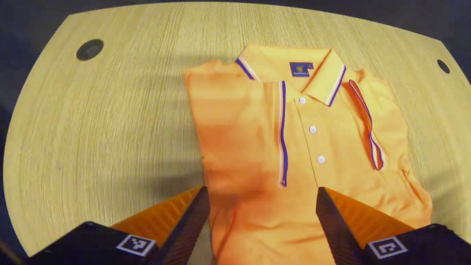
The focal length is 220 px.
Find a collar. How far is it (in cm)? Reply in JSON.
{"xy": [325, 83], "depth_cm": 31.8}
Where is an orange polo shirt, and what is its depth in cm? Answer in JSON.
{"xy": [298, 117], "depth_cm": 28.2}
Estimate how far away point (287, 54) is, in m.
0.341
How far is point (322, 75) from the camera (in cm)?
32.6
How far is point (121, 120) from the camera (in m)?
0.241
